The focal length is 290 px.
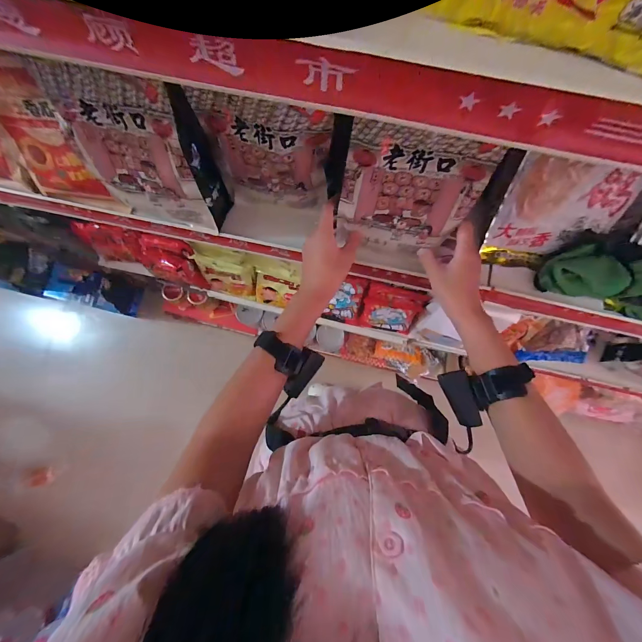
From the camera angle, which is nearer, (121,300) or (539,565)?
(539,565)

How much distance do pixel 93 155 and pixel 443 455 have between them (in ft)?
1.90

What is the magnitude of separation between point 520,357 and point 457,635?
2.618 feet

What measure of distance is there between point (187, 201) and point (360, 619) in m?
0.48

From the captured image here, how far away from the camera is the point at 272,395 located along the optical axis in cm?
34.9

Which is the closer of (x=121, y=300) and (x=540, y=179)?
(x=540, y=179)

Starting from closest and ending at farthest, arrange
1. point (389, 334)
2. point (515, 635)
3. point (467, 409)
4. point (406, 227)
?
1. point (515, 635)
2. point (467, 409)
3. point (406, 227)
4. point (389, 334)

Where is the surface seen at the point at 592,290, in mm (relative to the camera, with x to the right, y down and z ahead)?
(426, -47, 460)

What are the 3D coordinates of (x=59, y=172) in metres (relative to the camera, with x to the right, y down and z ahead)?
(-0.415, -0.235, 0.464)

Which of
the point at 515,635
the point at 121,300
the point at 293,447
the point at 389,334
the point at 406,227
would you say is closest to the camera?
the point at 515,635

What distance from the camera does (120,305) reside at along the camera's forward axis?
1.35 metres

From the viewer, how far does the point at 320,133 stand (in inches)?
13.63

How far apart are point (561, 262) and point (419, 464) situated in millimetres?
403

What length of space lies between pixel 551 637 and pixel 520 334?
0.74m

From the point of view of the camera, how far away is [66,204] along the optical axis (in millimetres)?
514

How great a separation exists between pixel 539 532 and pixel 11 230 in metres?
1.32

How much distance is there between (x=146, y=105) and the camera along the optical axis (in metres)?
0.33

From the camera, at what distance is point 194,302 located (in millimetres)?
1139

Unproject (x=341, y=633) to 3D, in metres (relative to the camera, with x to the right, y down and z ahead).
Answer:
(0.011, 0.165, 0.154)

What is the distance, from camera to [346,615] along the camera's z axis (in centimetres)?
16.1

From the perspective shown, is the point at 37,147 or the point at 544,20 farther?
the point at 37,147

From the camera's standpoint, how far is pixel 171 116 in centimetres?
32.7

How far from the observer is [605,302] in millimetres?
475
